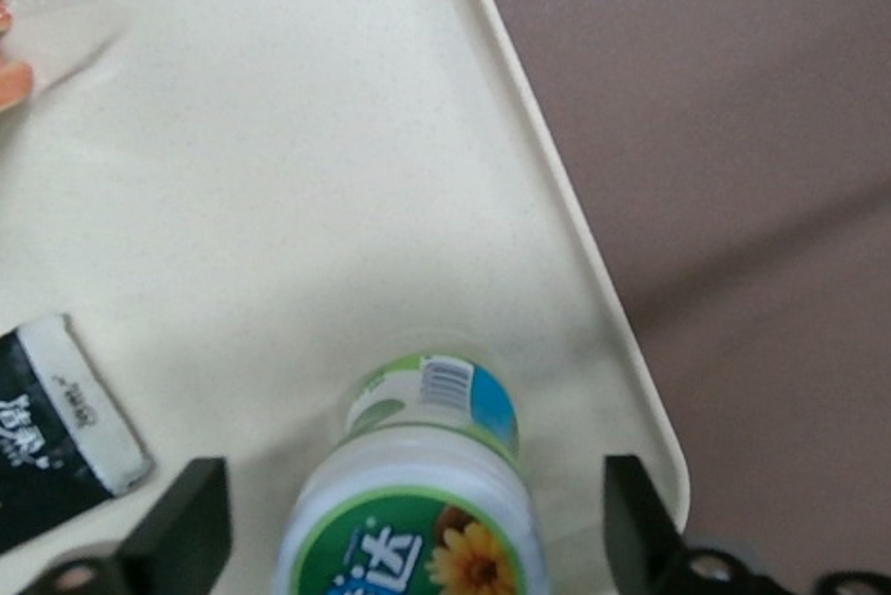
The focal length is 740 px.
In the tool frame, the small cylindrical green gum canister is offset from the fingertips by 0 mm to the left, 5 mm down and 15 mm back.
